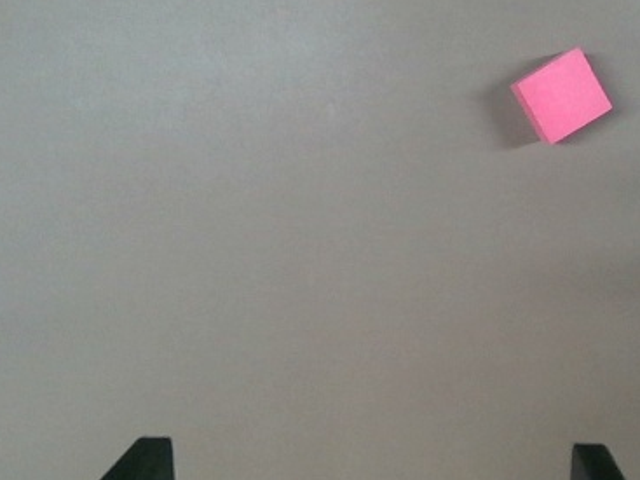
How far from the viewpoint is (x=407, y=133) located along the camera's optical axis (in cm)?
62.6

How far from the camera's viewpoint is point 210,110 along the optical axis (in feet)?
2.157

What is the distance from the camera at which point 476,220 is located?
2.067 feet

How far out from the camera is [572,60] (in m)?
0.531

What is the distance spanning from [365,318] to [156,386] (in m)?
0.231

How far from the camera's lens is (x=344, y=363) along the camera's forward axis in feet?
2.246

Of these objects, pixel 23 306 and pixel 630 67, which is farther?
pixel 23 306

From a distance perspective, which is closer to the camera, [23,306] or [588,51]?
[588,51]

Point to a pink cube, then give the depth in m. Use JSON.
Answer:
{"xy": [562, 93], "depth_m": 0.538}

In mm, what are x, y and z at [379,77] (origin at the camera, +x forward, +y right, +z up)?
(621, 56, 150)

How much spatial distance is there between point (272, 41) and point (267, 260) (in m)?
0.209

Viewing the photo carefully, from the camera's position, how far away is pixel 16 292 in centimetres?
73.5

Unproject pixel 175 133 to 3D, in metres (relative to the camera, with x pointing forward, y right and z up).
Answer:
(0.669, -0.136, 0.102)

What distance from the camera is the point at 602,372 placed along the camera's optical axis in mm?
636

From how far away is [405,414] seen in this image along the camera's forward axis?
0.684 meters

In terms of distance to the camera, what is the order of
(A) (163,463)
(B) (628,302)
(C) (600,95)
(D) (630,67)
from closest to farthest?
(A) (163,463) < (C) (600,95) < (D) (630,67) < (B) (628,302)

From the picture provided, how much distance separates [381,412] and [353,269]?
0.151 metres

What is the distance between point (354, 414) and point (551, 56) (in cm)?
39.9
